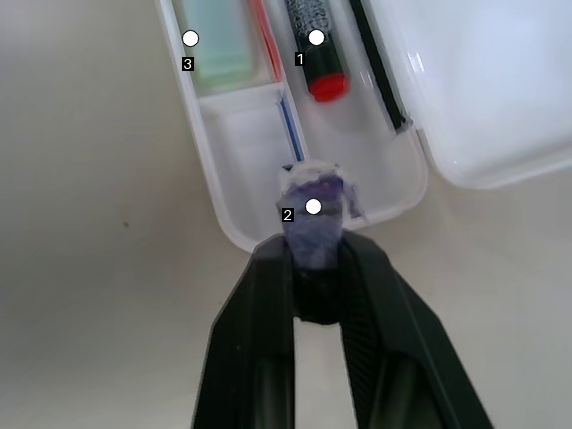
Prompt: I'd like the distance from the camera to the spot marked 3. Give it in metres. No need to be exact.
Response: 0.15

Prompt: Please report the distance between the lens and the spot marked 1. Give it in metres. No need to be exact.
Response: 0.15

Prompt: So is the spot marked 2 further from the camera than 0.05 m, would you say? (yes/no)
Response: Yes.

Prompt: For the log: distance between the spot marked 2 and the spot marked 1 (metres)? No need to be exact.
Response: 0.10

